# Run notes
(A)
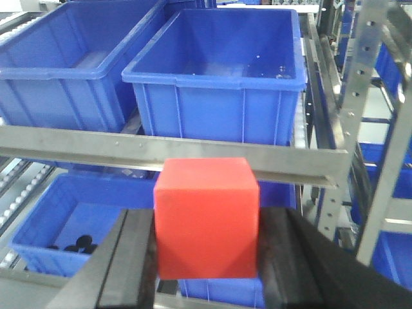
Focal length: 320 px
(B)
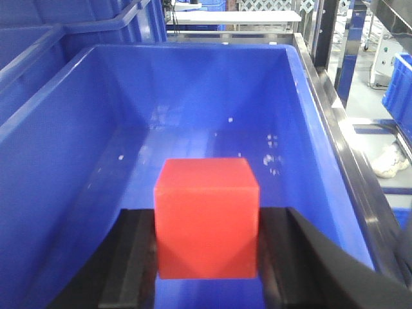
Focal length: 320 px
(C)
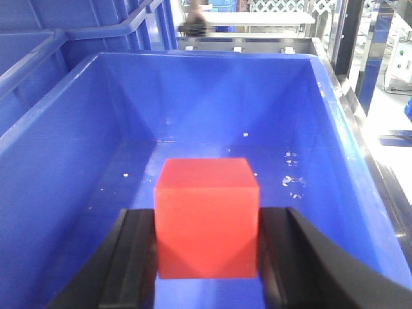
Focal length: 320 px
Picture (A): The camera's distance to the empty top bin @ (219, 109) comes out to 65.7 cm.
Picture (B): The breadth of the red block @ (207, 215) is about 3.4 cm.
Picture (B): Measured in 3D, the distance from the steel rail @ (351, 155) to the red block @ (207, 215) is 48.0 cm.
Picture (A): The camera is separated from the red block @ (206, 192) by 9.8 cm.
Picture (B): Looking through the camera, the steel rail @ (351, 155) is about 52.3 cm away.
